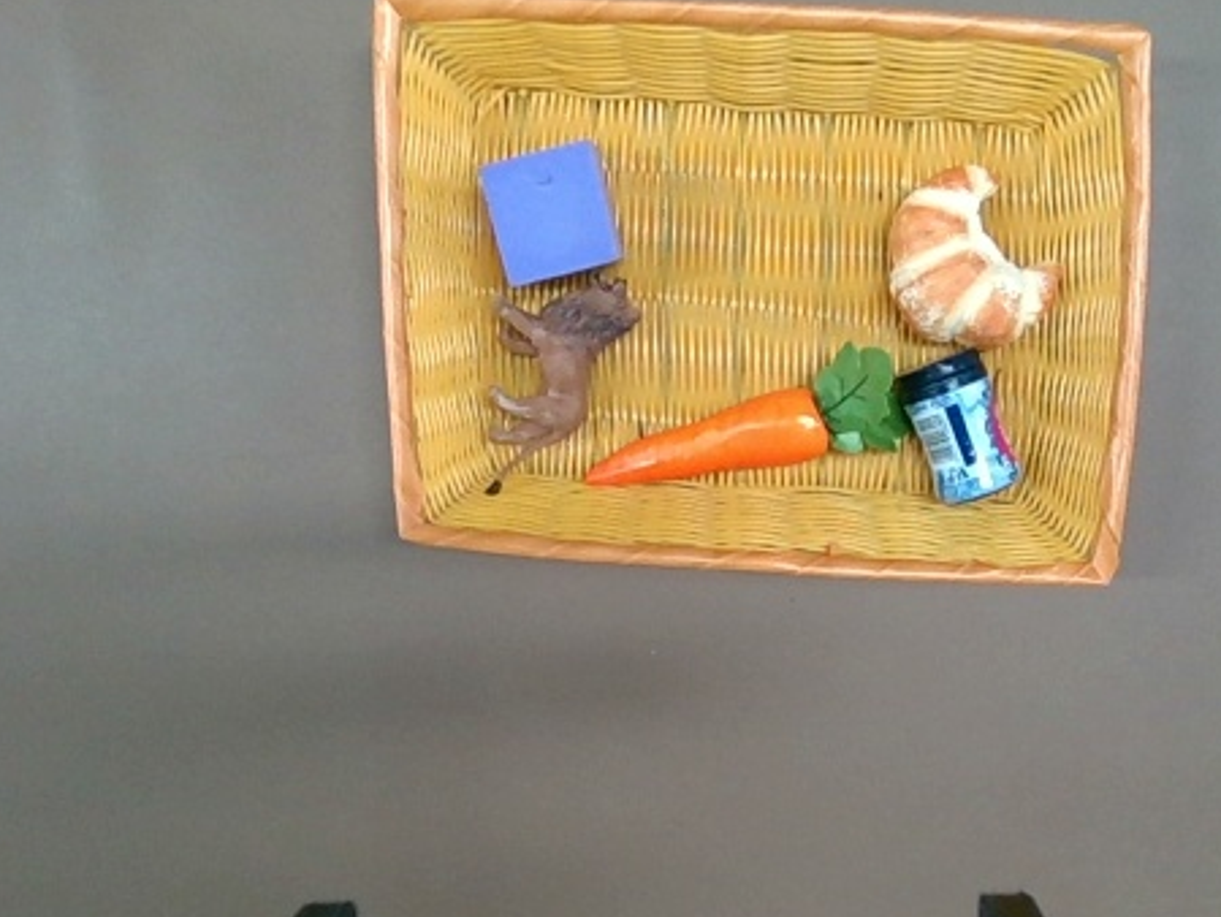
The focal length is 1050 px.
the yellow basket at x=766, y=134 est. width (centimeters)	39.7
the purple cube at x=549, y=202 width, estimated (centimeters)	6.0
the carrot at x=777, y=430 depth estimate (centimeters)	58.5
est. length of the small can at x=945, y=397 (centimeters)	7.8
